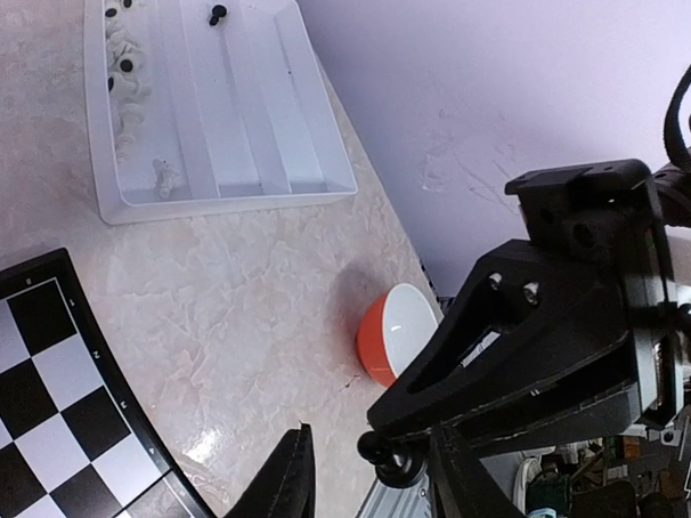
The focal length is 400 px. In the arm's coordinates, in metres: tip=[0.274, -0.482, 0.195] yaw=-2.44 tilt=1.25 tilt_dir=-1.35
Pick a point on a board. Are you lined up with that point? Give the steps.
Board: pixel (82, 452)
Going straight down, the gripper lands at: (123, 432)
Offset right in the picture ≈ -0.023 m
Offset up in the picture ≈ -0.016 m
Picture right, in the arm's axes = (cos(yaw), sin(yaw)) = (cos(-2.44), sin(-2.44)) = (-0.764, -0.645)
Picture up, in the arm's axes = (-sin(yaw), cos(yaw)) = (0.645, -0.764)
Move = offset right × picture right + offset up × picture up = -0.023 × (-0.764, -0.645) + (-0.016) × (0.645, -0.764) = (0.007, 0.027) m
Goal = tip + move = (0.274, -0.482) + (0.007, 0.027) = (0.281, -0.455) m
Distance to move = √(0.007² + 0.027²) = 0.028 m
Lined up (within 0.02 m)? 0.028 ≥ 0.02, so no
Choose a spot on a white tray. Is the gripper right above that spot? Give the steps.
White tray: pixel (224, 102)
Going straight down, the gripper lands at: (123, 432)
Offset right in the picture ≈ 0.018 m
Offset up in the picture ≈ 0.287 m
Picture right, in the arm's axes = (cos(yaw), sin(yaw)) = (cos(-2.44), sin(-2.44)) = (-0.764, -0.645)
Picture up, in the arm's axes = (-sin(yaw), cos(yaw)) = (0.645, -0.764)
Move = offset right × picture right + offset up × picture up = 0.018 × (-0.764, -0.645) + 0.287 × (0.645, -0.764) = (0.171, -0.231) m
Goal = tip + move = (0.274, -0.482) + (0.171, -0.231) = (0.445, -0.713) m
Distance to move = √(0.171² + (-0.231)²) = 0.287 m
Lined up (within 0.02 m)? 0.287 ≥ 0.02, so no
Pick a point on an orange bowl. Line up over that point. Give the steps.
Orange bowl: pixel (399, 323)
Going straight down, the gripper lands at: (123, 432)
Offset right in the picture ≈ 0.269 m
Offset up in the picture ≈ 0.145 m
Picture right, in the arm's axes = (cos(yaw), sin(yaw)) = (cos(-2.44), sin(-2.44)) = (-0.764, -0.645)
Picture up, in the arm's axes = (-sin(yaw), cos(yaw)) = (0.645, -0.764)
Move = offset right × picture right + offset up × picture up = 0.269 × (-0.764, -0.645) + 0.145 × (0.645, -0.764) = (-0.112, -0.284) m
Goal = tip + move = (0.274, -0.482) + (-0.112, -0.284) = (0.162, -0.766) m
Distance to move = √((-0.112)² + (-0.284)²) = 0.305 m
Already lined up (within 0.02 m)? 0.305 ≥ 0.02, so no
